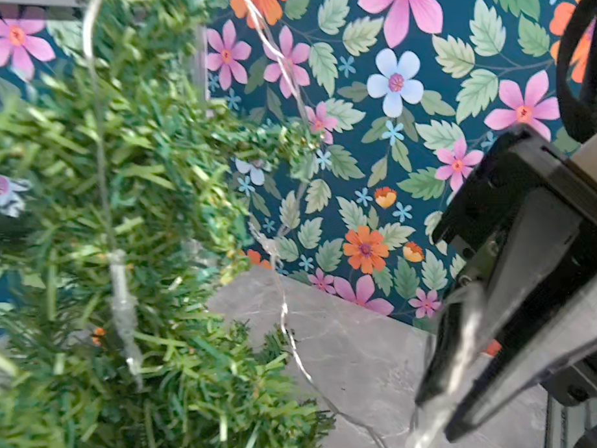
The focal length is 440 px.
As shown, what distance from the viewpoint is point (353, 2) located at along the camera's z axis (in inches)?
26.53

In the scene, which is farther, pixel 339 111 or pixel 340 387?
pixel 339 111

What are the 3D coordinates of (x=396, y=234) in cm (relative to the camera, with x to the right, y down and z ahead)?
(17.2, 1.9, 74.7)

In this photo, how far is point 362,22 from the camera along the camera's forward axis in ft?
2.216

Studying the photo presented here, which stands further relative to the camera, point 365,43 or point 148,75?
point 365,43

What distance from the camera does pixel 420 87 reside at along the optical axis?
659 millimetres

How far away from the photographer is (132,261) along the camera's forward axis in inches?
6.09

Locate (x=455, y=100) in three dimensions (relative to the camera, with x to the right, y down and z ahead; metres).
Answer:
(0.230, -0.164, 0.637)

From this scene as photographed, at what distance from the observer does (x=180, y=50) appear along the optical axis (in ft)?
0.516

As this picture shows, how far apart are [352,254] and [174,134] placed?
67.4 cm

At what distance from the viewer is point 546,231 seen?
14.1 centimetres

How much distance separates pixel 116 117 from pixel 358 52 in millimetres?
607

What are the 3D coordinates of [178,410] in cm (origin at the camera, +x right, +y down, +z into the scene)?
(-4.2, 6.2, 15.2)

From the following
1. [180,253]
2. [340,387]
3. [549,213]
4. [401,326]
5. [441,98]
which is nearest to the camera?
[549,213]

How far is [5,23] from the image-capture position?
23.02 inches

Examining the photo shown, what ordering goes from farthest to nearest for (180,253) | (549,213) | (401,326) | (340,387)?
(401,326)
(340,387)
(180,253)
(549,213)

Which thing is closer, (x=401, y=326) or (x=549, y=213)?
(x=549, y=213)

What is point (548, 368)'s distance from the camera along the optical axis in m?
0.133

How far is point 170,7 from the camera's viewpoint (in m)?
0.151

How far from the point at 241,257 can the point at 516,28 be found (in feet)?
1.921

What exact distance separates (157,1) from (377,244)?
659mm

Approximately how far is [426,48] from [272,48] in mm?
251

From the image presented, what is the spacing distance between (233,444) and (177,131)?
4.13 inches
